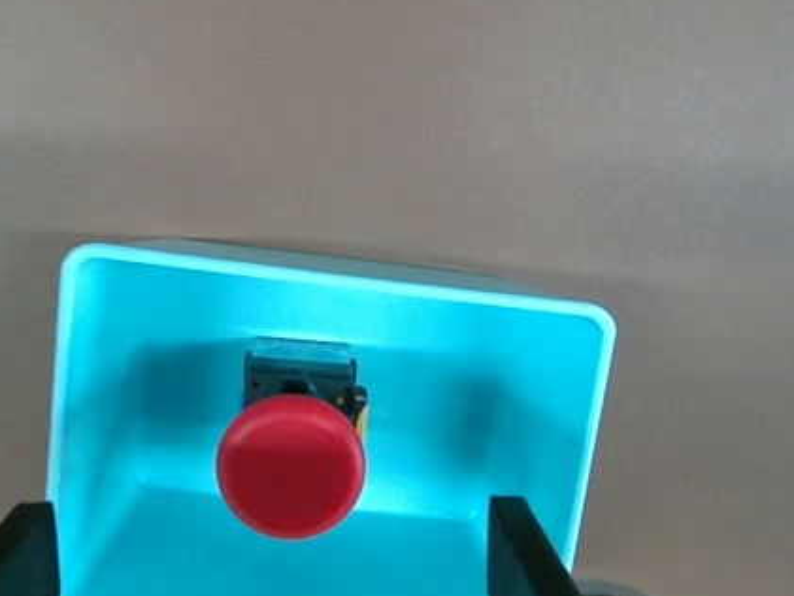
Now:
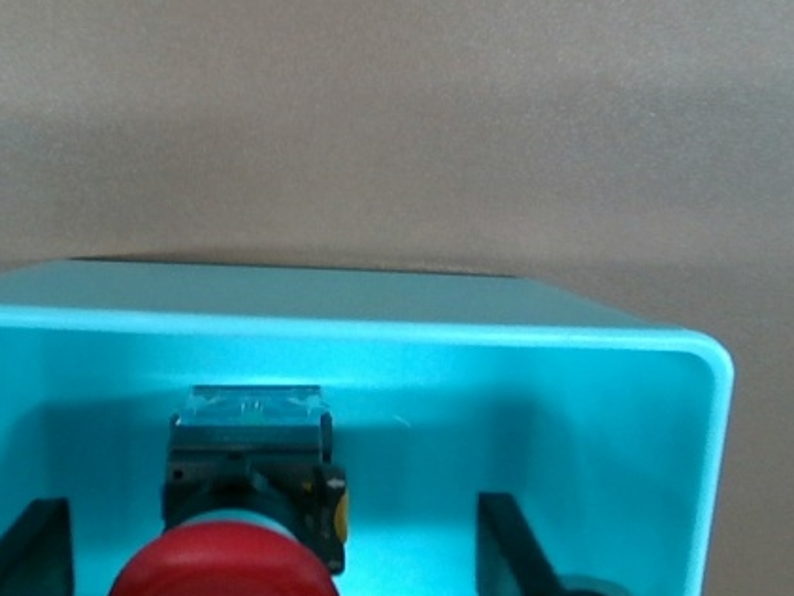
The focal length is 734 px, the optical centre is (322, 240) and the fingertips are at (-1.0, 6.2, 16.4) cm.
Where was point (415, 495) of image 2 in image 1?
[408, 432]
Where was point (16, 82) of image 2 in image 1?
[155, 112]
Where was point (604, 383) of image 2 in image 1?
[535, 344]
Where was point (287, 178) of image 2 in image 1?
[337, 193]
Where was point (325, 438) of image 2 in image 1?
[353, 371]
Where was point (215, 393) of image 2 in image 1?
[274, 341]
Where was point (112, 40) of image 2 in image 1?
[224, 88]
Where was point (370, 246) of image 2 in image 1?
[392, 246]
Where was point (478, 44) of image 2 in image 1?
[478, 111]
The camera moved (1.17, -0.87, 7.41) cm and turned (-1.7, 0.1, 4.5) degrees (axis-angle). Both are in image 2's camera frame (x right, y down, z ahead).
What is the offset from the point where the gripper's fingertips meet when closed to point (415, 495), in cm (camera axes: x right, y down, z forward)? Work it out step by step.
In image 1: (408, 432)
Lens distortion: small
Without the rotation = (408, 432) rotated by (1.7, -0.1, -4.5) degrees = (420, 402)
Shift in y = 402 - 495 = -93 px
Pixels from centre = 402 - 240 = 162 px
Depth = (focal length * move down - pixels from centre * move ahead) / shift = (734 * (-0.87) - 162 * 7.41) / (-93) = (-638.58 - 1200.42) / (-93) = -1839 / (-93) = 19.8 cm
Right of the camera = (x - centre x) * depth / focal length = (415 - 322) * 19.8 / 734 = 2.5 cm
Down from the camera = (y - centre y) * depth / focal length = (495 - 240) * 19.8 / 734 = 6.9 cm
Offset = (right, down, depth) - fingertips = (2.5, 6.9, 19.8) - (-1.0, 6.2, 16.4) = (3.5, 0.7, 3.4) cm
Between the fingers? no
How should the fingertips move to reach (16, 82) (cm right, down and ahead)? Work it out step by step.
In image 1: (155, 112)
Lens distortion: small
Without the rotation = (155, 112) rotated by (1.7, -0.1, -4.5) degrees = (142, 103)
Shift in x = 142 - 16 = 126 px
Pixels from centre = 142 - 322 = -180 px
Depth = (focal length * move right - pixels from centre * move ahead) / shift = (734 * 1.17 - (-180) * 7.41) / 126 = (858.78 - (-1333.8)) / 126 = 2192.58 / 126 = 17.4 cm
Right of the camera = (x - centre x) * depth / focal length = (16 - 322) * 17.4 / 734 = -7.3 cm
Down from the camera = (y - centre y) * depth / focal length = (82 - 240) * 17.4 / 734 = -3.7 cm
Offset = (right, down, depth) - fingertips = (-7.3, -3.7, 17.4) - (-1.0, 6.2, 16.4) = (-6.3, -9.9, 1.0) cm
Between the fingers? no
